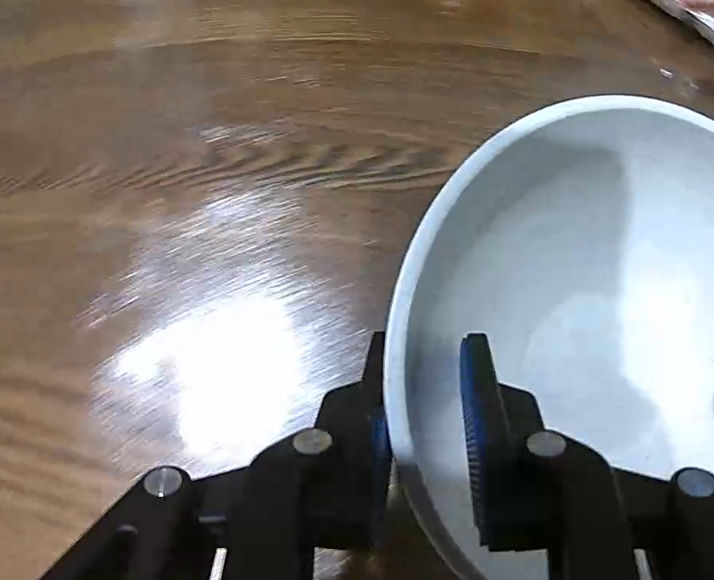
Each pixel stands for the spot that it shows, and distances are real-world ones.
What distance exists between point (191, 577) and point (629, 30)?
37.7cm

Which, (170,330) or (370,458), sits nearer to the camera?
(370,458)

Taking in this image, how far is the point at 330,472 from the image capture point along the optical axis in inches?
3.21

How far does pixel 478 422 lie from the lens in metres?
0.086

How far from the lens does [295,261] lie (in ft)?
0.678

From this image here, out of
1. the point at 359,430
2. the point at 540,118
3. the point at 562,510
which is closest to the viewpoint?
the point at 562,510

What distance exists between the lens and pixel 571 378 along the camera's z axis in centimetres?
14.4

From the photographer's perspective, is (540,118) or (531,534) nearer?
(531,534)

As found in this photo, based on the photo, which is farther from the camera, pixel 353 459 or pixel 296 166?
pixel 296 166

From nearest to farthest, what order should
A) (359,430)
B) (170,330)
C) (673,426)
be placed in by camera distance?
(359,430) → (673,426) → (170,330)

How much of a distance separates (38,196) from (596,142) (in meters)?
0.256

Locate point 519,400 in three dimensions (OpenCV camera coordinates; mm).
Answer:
(31, 22, 91)

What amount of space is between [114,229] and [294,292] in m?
0.094

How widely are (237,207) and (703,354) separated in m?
0.198

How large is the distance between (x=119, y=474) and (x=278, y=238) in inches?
4.84

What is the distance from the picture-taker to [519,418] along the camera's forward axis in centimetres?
8.7

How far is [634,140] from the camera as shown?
118 millimetres

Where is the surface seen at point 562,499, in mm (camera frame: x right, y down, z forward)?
(30, 33, 65)

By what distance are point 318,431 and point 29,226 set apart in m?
0.211

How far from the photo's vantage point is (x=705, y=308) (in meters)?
0.138

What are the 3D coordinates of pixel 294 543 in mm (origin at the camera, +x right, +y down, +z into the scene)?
(-10, 36, 62)

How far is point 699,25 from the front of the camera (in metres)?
0.256

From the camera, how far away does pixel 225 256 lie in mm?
207
